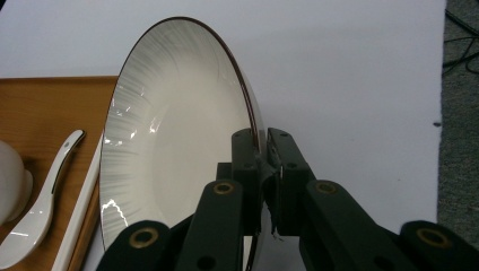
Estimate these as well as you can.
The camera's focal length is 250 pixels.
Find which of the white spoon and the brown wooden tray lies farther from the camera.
the brown wooden tray
